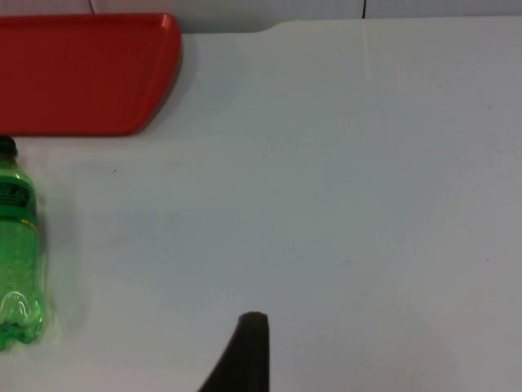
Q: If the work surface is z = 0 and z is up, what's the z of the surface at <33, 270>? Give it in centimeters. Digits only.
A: 3.2
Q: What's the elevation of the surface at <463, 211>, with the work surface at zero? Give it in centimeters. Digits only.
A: 0.0
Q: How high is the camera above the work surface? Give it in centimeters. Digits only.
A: 38.9
